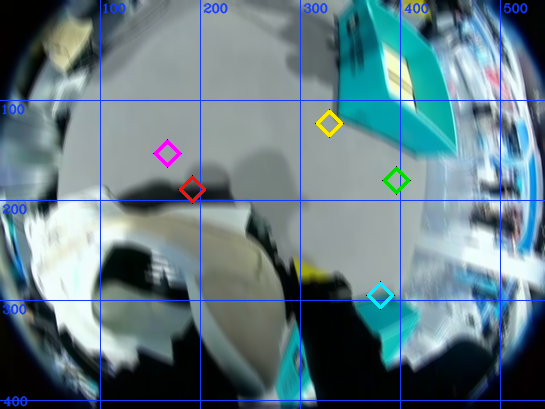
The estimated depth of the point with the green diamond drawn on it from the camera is 37cm.
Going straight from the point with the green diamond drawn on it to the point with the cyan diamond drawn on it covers 32cm.
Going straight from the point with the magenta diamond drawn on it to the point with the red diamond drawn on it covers 8cm.
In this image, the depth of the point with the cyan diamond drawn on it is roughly 39cm.
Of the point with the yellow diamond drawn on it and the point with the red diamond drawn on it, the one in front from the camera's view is the point with the red diamond drawn on it.
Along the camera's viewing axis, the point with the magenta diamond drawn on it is 25cm out.
